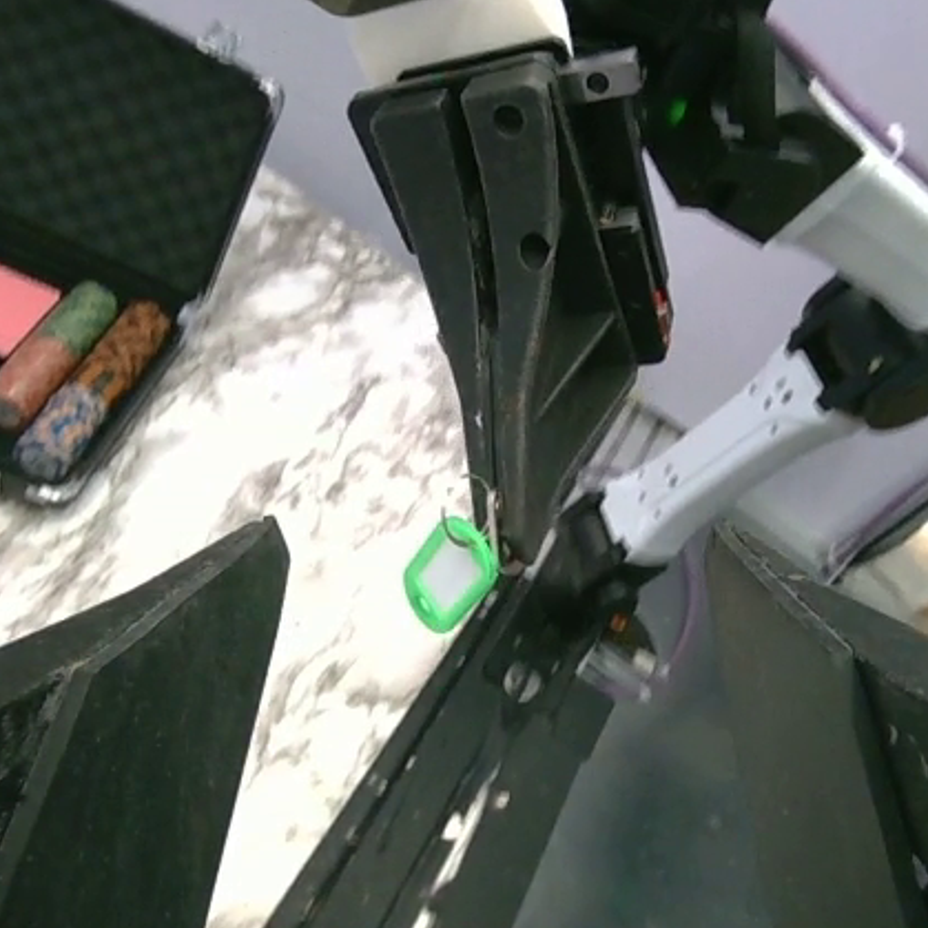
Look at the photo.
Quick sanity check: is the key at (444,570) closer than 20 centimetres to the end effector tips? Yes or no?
Yes
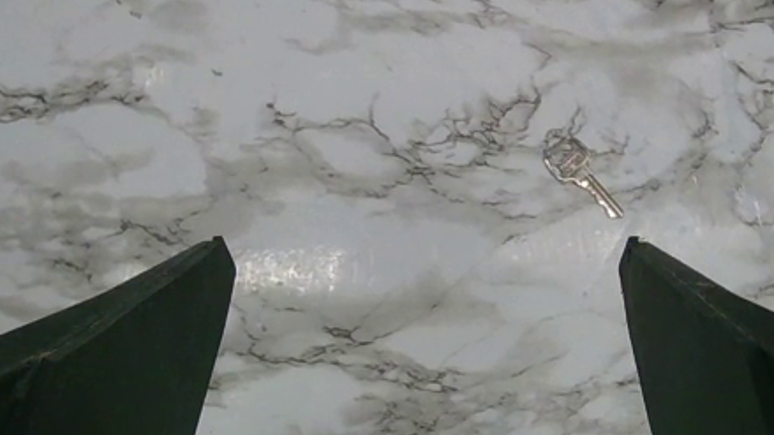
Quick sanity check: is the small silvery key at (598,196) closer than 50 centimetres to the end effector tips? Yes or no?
Yes
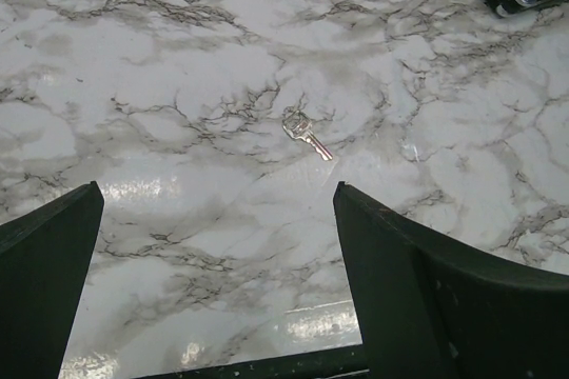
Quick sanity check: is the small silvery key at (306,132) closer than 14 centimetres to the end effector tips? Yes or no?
No
